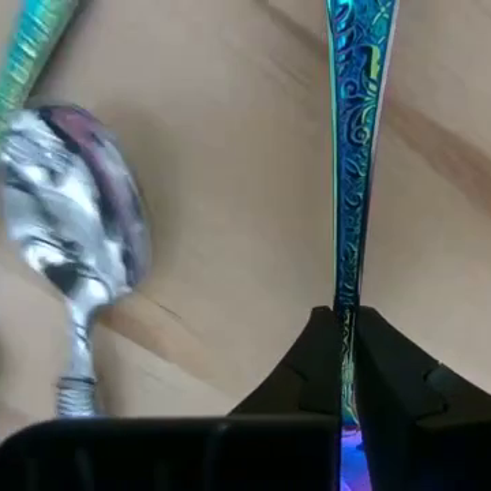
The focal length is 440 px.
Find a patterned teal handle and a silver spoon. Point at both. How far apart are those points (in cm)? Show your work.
Patterned teal handle: at (26, 42), depth: about 10.1 cm
Silver spoon: at (77, 227), depth: about 10.8 cm
Difference across the image: about 4.3 cm
Depth difference = 10.8 - 10.1 = 0.7 cm
Total distance = sqrt(difference across the image^2 + depth difference^2) = sqrt(4.3^2 + 0.7^2) = 4.4 cm
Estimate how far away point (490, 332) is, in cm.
12.9
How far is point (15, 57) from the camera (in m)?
0.102
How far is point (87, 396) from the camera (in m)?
0.129
